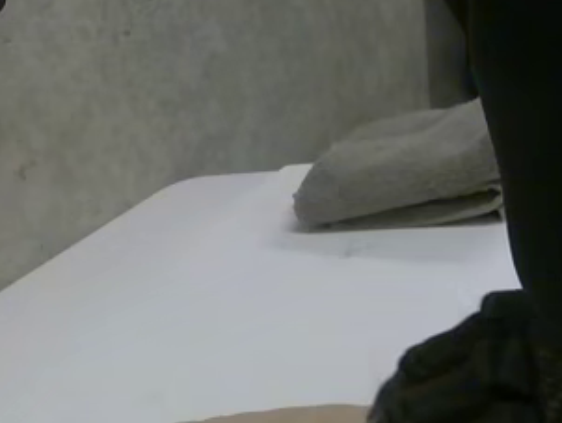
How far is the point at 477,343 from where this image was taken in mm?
248

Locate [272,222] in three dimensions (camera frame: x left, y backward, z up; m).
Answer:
(0.010, -0.732, -0.012)

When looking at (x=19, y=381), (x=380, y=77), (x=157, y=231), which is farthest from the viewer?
(x=380, y=77)

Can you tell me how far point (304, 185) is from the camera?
68.1cm

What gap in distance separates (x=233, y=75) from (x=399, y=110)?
0.574m

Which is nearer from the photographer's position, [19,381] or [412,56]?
[19,381]

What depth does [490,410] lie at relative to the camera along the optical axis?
228 mm

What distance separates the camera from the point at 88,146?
0.887 meters

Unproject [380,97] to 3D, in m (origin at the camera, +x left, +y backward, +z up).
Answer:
(-0.198, -1.531, 0.230)

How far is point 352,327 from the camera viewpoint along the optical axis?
0.503m

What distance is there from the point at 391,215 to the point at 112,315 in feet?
0.856

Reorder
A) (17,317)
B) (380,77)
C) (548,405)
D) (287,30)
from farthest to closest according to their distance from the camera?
(380,77), (287,30), (17,317), (548,405)

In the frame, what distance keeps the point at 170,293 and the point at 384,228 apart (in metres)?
0.195

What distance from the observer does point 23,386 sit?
536mm

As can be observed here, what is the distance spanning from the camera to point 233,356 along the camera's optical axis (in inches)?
19.77

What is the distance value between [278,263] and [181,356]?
0.145 meters

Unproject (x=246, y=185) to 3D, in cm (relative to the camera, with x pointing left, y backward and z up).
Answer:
(4.3, -88.8, 3.1)

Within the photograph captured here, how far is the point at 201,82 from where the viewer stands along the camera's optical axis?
3.500ft

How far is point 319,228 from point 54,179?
34.2 centimetres

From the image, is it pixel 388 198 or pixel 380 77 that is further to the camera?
pixel 380 77

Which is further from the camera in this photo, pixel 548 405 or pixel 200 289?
pixel 200 289

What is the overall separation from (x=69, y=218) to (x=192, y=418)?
1.562ft

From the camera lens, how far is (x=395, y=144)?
0.666 meters
